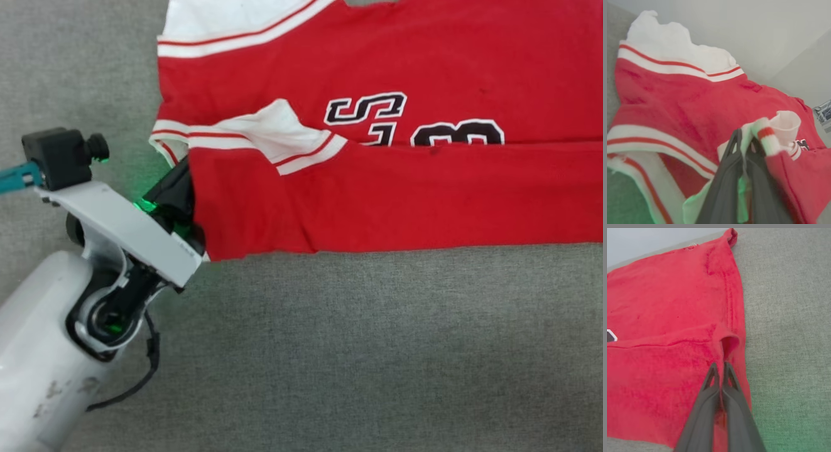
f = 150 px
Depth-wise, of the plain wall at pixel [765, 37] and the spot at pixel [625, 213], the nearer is the spot at pixel [625, 213].
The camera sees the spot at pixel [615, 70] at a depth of 155 mm.
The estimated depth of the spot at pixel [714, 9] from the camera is 348 mm.
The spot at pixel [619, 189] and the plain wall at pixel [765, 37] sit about 488 mm from each other.
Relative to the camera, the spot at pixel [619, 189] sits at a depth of 108 mm.
